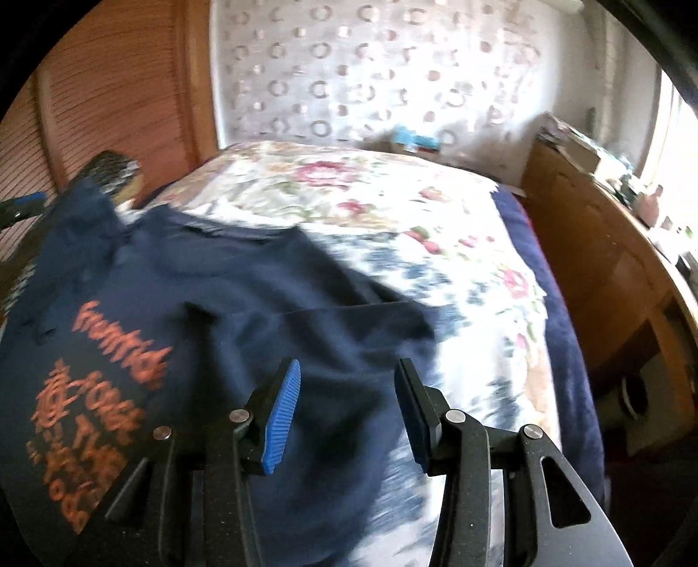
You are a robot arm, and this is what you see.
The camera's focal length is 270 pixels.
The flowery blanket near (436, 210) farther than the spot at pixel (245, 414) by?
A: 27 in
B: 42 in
A
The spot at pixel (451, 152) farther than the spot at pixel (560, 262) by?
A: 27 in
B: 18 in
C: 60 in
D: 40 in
B
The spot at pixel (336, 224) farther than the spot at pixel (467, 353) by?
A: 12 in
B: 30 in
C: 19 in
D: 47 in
C
